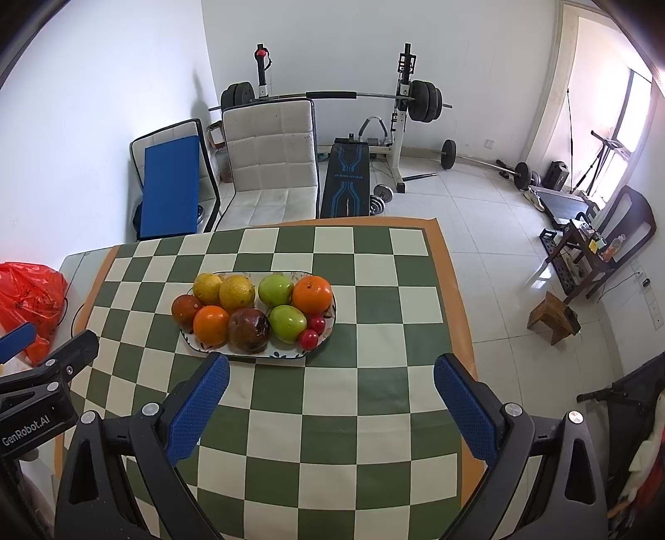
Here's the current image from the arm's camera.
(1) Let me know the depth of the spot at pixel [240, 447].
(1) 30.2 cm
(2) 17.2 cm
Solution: 1
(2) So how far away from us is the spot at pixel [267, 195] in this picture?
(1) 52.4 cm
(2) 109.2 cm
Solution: 2
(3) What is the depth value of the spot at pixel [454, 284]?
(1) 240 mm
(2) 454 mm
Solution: 2
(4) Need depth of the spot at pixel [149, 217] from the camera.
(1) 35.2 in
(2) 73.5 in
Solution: 1
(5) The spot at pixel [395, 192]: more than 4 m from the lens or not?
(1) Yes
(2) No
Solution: 2
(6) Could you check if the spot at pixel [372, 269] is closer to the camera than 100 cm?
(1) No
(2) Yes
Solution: 2
